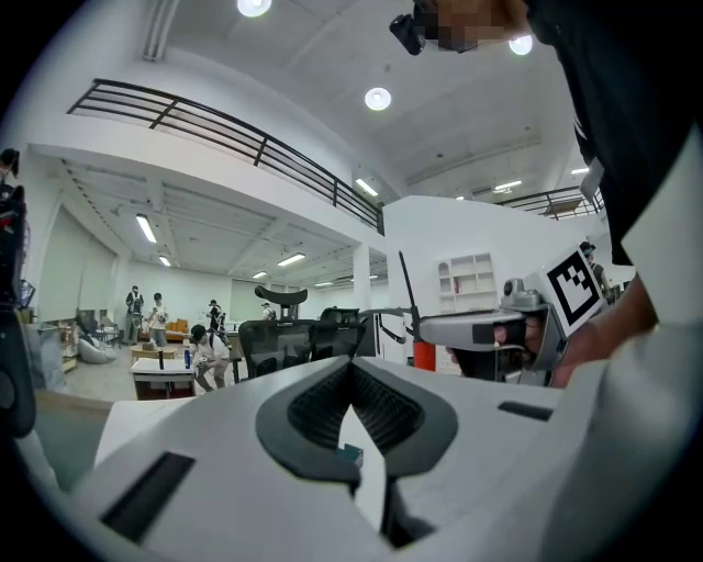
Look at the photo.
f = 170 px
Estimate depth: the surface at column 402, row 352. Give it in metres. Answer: 2.107 m
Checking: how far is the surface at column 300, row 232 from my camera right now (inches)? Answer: 122.2 in
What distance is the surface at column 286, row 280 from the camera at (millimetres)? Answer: 5900 mm
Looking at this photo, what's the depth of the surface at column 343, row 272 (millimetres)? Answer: 5624 mm
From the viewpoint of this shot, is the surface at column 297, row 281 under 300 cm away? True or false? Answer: false
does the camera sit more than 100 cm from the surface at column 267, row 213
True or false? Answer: true
